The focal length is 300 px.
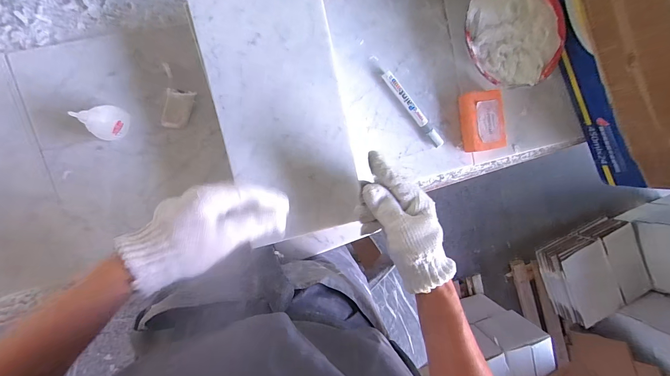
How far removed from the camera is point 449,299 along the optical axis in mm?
311

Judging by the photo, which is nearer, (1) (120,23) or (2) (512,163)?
(1) (120,23)

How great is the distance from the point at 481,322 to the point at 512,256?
1.447ft

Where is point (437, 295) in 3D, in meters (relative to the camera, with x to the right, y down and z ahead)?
(0.107, 0.113, 0.315)

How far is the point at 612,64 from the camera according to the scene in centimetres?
45.0

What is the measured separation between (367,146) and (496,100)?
8.57 inches

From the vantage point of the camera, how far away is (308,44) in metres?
0.361

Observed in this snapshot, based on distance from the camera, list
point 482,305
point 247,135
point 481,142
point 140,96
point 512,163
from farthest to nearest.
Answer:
1. point 482,305
2. point 512,163
3. point 481,142
4. point 140,96
5. point 247,135

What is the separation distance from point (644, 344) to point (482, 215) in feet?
2.464

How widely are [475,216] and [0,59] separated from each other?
1538mm

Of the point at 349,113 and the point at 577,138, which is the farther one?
the point at 577,138

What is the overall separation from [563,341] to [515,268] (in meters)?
0.427

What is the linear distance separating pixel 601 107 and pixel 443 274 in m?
0.453

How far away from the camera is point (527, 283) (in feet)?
4.501

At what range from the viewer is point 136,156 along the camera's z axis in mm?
416

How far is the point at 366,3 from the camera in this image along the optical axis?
0.458 meters

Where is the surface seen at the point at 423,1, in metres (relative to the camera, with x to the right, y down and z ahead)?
(0.142, -0.299, 0.482)

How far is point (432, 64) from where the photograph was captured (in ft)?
1.598

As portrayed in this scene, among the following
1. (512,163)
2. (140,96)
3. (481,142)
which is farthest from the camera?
(512,163)

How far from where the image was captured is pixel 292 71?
0.358 metres

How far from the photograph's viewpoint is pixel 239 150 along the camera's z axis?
0.356 m

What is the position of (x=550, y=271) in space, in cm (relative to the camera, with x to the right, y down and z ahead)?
(97.4, 37.7, 135.5)
